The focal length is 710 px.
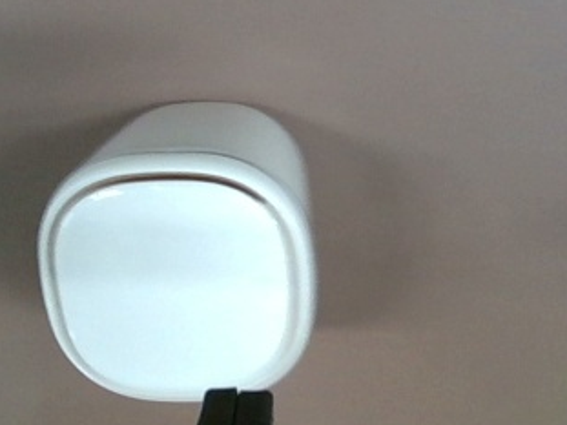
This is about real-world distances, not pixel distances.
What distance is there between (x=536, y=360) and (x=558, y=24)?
23.7 cm

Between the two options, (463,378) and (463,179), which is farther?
(463,378)

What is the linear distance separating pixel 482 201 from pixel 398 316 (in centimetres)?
10.1

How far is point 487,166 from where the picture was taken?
1.465ft

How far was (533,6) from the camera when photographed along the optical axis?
40.5 centimetres

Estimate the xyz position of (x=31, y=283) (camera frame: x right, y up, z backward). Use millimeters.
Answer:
(-175, -49, -494)

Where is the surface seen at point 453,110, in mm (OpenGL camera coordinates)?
(105, 64, -433)

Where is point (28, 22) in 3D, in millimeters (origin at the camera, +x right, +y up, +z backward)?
(-155, 116, -421)

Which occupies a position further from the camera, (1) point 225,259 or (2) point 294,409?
(2) point 294,409

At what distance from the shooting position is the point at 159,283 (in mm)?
336

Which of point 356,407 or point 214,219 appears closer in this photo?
point 214,219

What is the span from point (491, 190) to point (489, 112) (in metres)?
0.053

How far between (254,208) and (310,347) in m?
0.217

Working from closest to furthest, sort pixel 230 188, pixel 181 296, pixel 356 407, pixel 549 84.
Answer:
1. pixel 230 188
2. pixel 181 296
3. pixel 549 84
4. pixel 356 407

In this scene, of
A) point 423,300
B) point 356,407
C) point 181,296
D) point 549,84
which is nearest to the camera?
point 181,296

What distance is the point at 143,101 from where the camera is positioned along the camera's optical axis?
0.438 m

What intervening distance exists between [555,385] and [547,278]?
90mm

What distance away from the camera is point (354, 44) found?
1.374 ft

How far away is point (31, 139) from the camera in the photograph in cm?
45.1

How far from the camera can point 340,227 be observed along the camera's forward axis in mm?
468

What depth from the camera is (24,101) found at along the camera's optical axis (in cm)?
44.1

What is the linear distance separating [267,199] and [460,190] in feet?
0.603

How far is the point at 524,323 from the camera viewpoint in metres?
0.492
